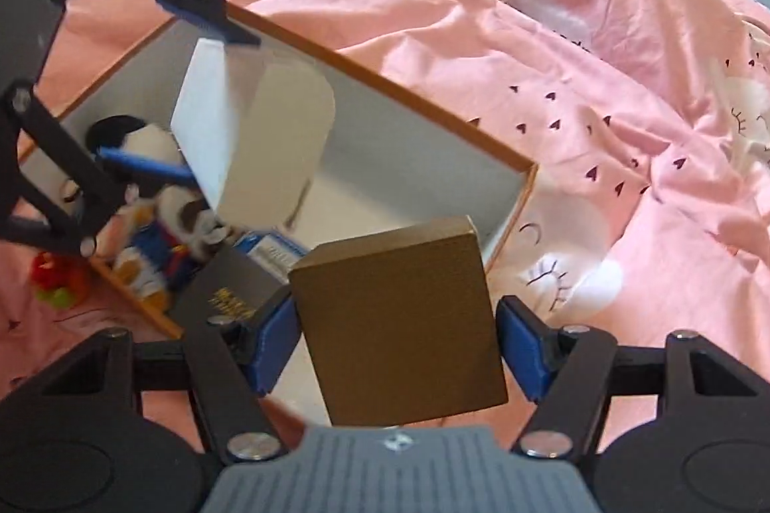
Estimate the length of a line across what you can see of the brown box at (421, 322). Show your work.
Actual size: about 4.9 cm
Endpoints: (307, 346), (492, 308)
Size in pixels = sqrt((492 - 307)^2 + (346 - 308)^2) = 189 px
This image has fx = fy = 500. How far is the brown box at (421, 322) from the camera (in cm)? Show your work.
Depth = focal length * actual size / size in pixels = 500 * 4.9 / 189 = 13.0 cm
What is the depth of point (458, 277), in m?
0.122
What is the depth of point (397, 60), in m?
0.453
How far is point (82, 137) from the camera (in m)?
0.300
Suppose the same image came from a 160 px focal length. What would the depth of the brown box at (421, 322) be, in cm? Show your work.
Depth = focal length * actual size / size in pixels = 160 * 4.9 / 189 = 4.1 cm
